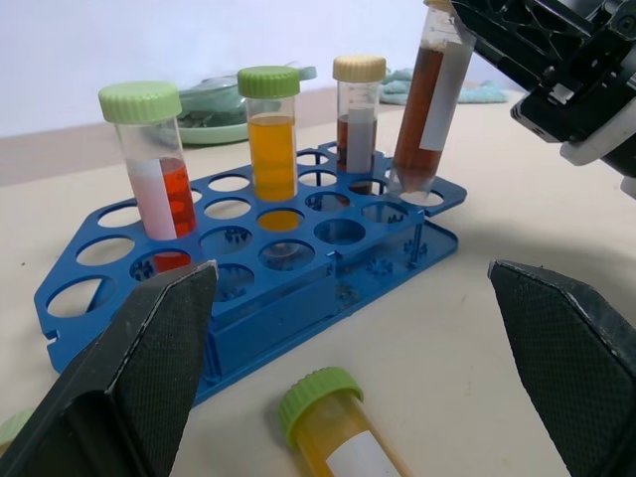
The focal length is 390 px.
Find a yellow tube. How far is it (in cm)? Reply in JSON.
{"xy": [338, 432], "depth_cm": 13.6}
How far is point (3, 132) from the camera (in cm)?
50.7
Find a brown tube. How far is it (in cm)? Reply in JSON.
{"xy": [426, 110], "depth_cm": 21.1}
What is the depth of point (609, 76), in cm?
16.5
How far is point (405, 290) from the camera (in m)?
0.23
